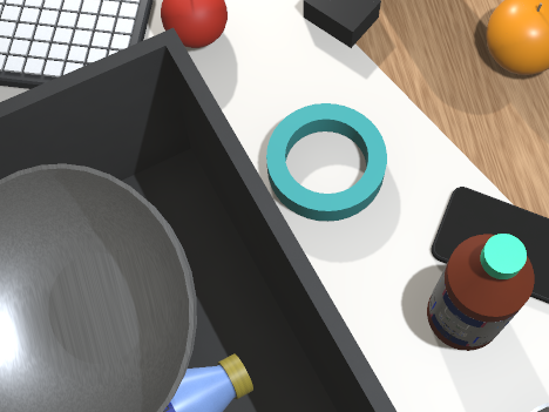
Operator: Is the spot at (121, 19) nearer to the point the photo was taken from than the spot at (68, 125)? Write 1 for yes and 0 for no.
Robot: 0
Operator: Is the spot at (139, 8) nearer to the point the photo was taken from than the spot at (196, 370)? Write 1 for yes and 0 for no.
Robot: 0
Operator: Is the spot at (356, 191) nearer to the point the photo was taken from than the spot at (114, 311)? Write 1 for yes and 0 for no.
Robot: 0
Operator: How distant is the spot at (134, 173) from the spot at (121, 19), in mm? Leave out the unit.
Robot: 165
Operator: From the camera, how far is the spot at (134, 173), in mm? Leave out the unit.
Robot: 767
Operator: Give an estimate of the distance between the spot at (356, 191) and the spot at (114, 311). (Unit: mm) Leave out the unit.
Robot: 257
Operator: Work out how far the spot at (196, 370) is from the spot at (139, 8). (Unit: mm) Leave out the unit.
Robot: 405
